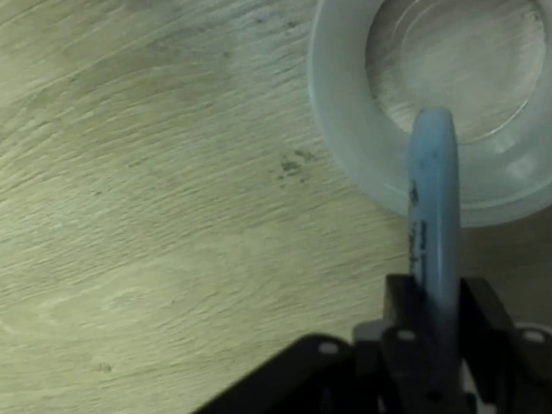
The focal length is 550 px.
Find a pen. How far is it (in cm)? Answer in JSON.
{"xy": [432, 178], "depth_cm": 16.1}
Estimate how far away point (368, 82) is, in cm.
27.1
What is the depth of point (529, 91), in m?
0.264
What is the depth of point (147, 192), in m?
0.307
